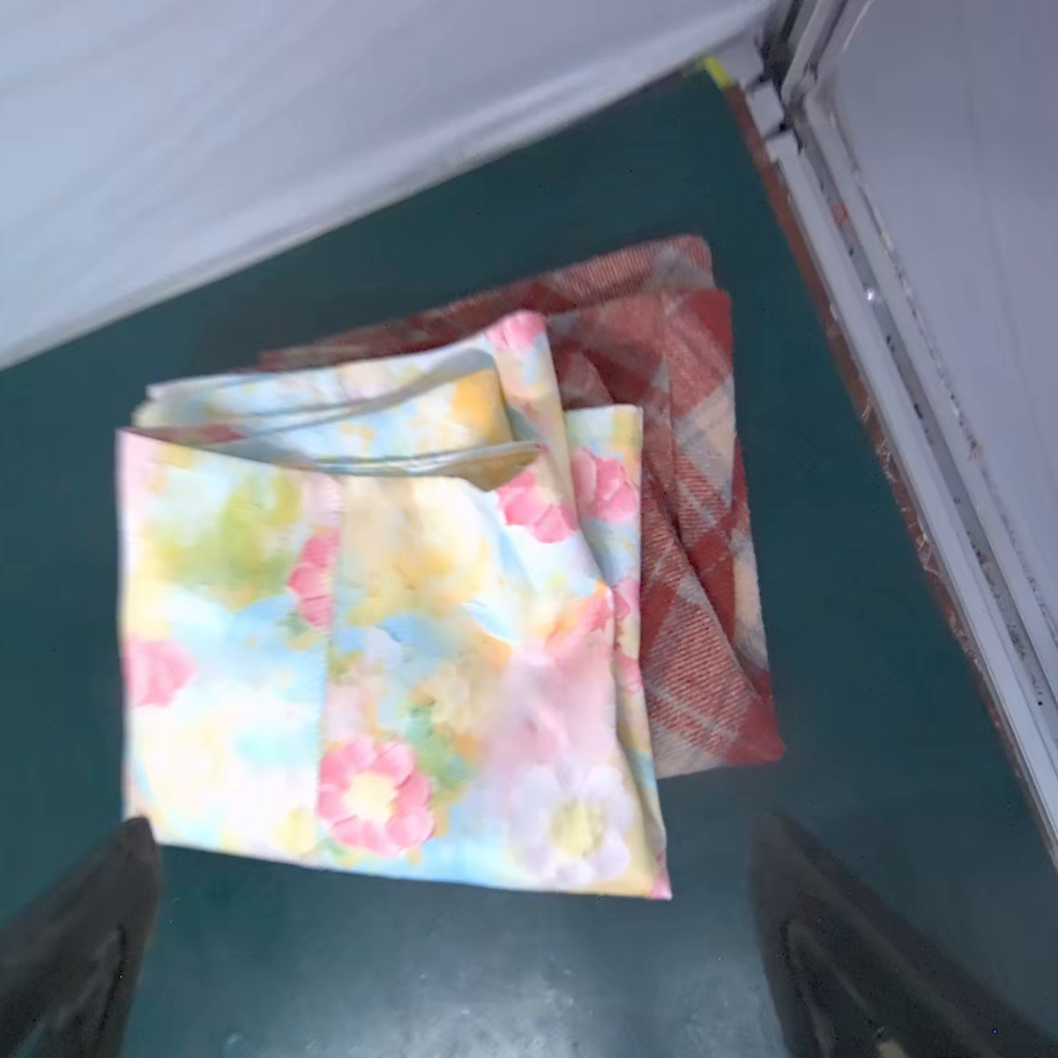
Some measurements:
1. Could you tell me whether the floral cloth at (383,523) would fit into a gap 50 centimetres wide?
yes
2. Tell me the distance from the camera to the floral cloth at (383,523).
25.4 centimetres
